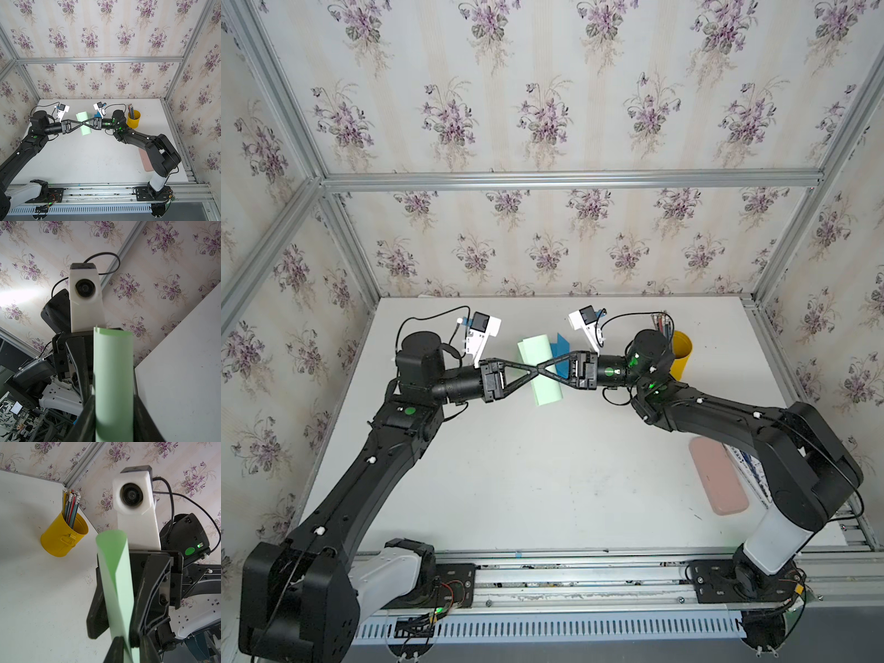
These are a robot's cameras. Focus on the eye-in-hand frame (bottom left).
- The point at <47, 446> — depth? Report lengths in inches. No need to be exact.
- about 25 inches
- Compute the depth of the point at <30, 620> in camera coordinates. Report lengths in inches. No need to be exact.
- about 14 inches
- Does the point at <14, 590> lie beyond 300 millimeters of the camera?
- yes
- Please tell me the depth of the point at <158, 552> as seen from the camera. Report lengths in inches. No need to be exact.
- about 6 inches
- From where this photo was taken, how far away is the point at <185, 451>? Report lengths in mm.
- about 646 millimeters
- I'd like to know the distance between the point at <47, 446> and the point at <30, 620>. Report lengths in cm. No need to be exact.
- about 60 centimeters
